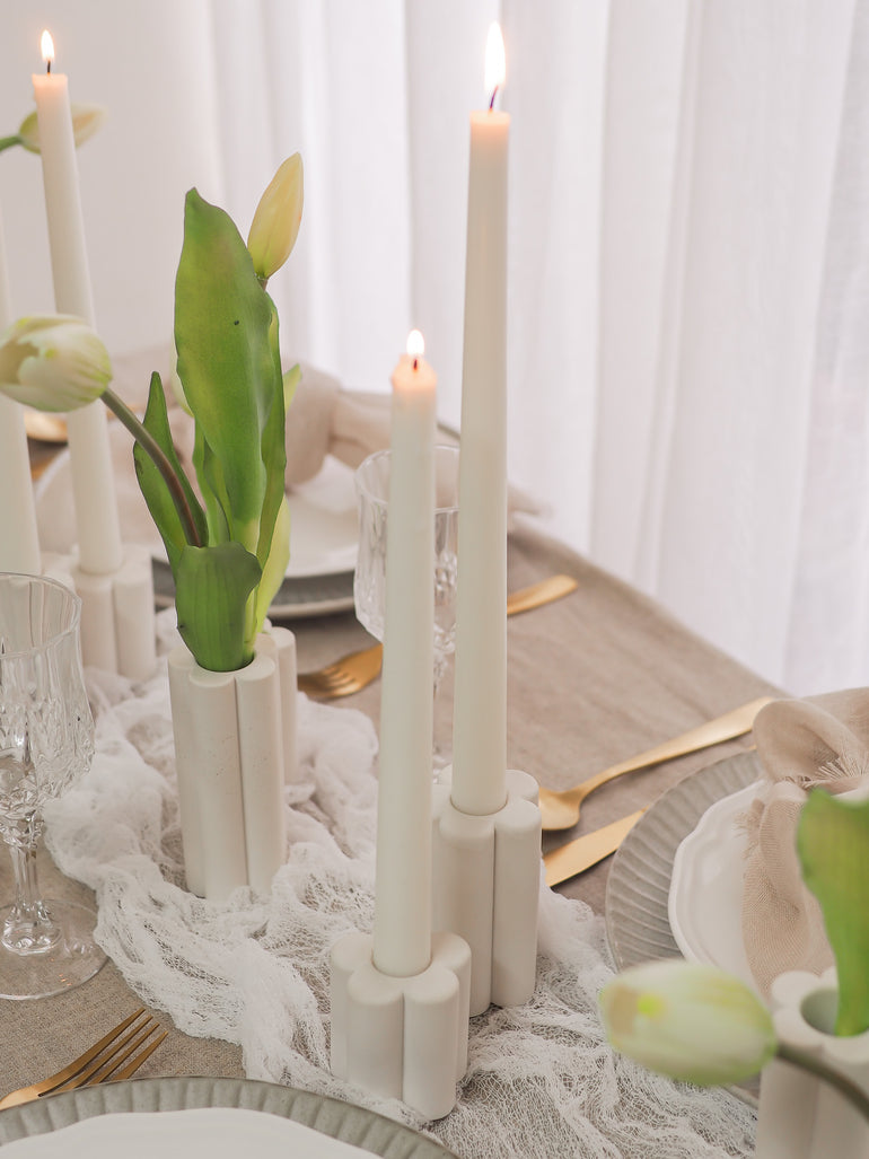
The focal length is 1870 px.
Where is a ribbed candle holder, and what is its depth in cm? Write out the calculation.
Location: (490, 887)
Opposite edges: (448, 769), (500, 1004)
Apparent span = √((500 − 448)² + (1004 − 769)²) = 241 px
Real span ≈ 10.1 cm
Distance = focal length × real span ÷ apparent span = 1870 × 10.1 ÷ 241 = 78.4 cm
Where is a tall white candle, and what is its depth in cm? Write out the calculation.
Location: (486, 476)
Opposite edges: (481, 813), (492, 31)
Apparent span = √((492 − 481)² + (813 − 31)²) = 782 px
Real span ≈ 30.9 cm
Distance = focal length × real span ÷ apparent span = 1870 × 30.9 ÷ 782 = 73.9 cm
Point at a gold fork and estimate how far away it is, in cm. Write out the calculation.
Location: (374, 656)
Opposite edges: (304, 691), (575, 580)
Apparent span = √((575 − 304)² + (691 − 580)²) = 293 px
Real span ≈ 16.4 cm
Distance = focal length × real span ÷ apparent span = 1870 × 16.4 ÷ 293 = 104.7 cm
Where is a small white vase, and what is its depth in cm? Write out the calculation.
Location: (234, 765)
Opposite edges: (225, 900), (262, 633)
Apparent span = √((262 − 225)² + (900 − 633)²) = 270 px
Real span ≈ 12.1 cm
Distance = focal length × real span ÷ apparent span = 1870 × 12.1 ÷ 270 = 83.8 cm
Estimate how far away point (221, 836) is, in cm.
84.7
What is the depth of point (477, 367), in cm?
71.9
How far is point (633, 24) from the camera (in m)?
1.50
